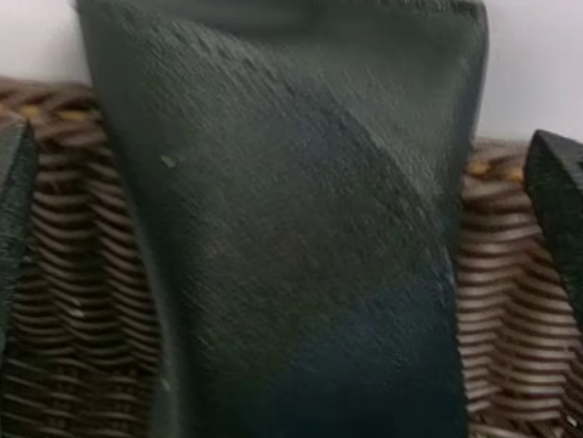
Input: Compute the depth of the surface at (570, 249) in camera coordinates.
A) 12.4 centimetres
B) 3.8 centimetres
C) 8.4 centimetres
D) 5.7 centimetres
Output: A
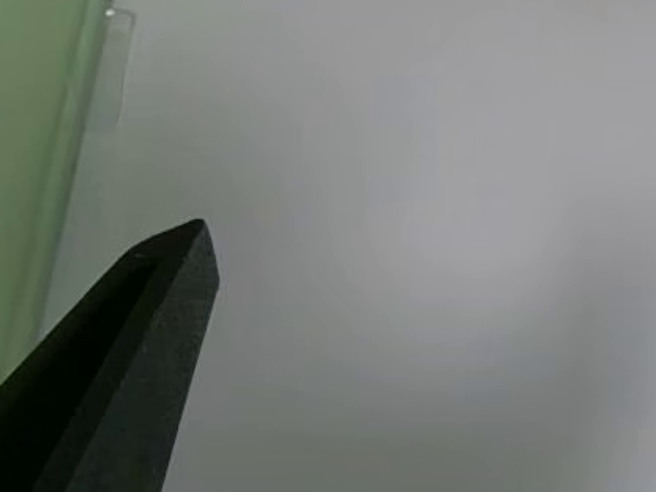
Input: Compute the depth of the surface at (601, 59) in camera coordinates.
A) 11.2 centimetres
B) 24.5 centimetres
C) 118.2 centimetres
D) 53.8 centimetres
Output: B
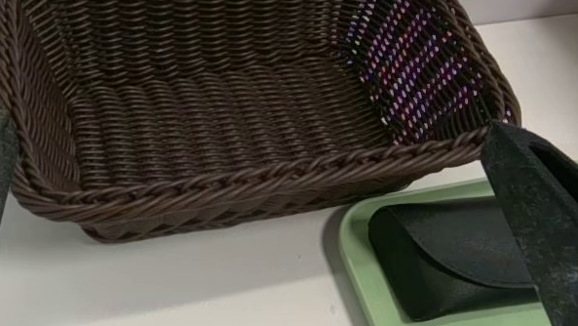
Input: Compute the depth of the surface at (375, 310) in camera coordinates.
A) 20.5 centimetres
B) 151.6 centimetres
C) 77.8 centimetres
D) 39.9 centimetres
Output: D
